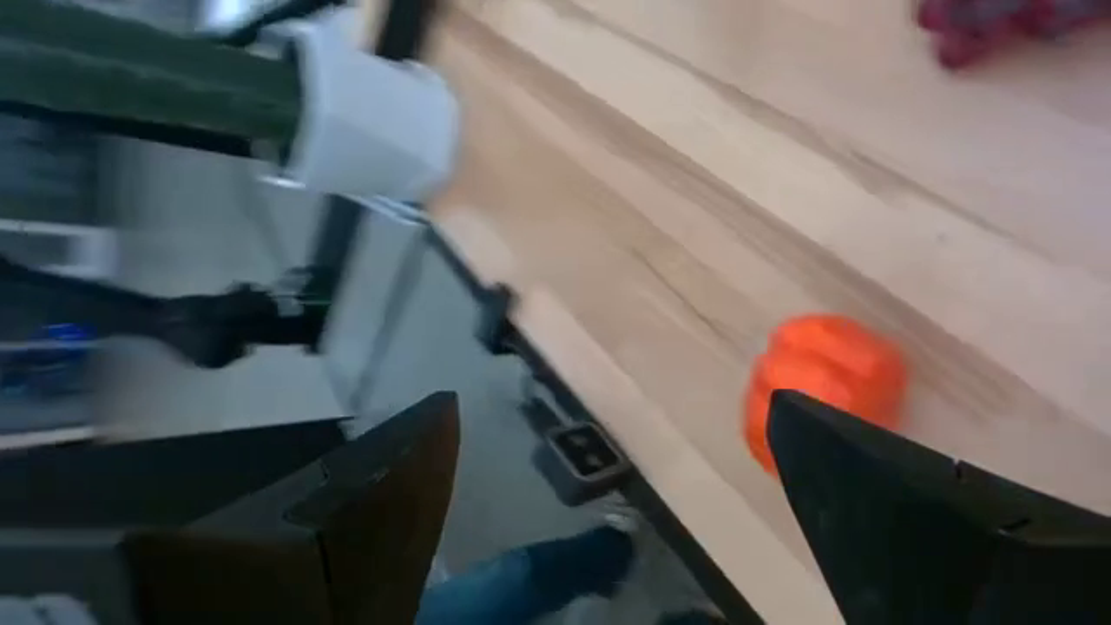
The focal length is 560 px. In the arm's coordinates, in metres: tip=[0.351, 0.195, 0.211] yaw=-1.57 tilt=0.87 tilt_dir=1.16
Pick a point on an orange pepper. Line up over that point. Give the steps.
Orange pepper: at (827, 358)
Where the gripper would land: (898, 347)
Gap right in the picture: about -0.020 m
Gap up in the picture: about -0.005 m
Picture right, in the arm's axes = (cos(yaw), sin(yaw)) = (cos(-1.57), sin(-1.57)) = (0.001, -1.000)
Picture up, in the arm's axes = (-sin(yaw), cos(yaw)) = (1.000, 0.001)
Move = gap right * picture right + gap up * picture up = -0.020 * (0.001, -1.000) + (-0.005) * (1.000, 0.001) = (-0.005, 0.020) m
Target = tip + move = (0.351, 0.195) + (-0.005, 0.020) = (0.346, 0.215) m
Distance to move = sqrt((-0.005)^2 + 0.020^2) = 0.021 m
Lined up to begin with (within 0.02 m)? 0.021 >= 0.02, so no
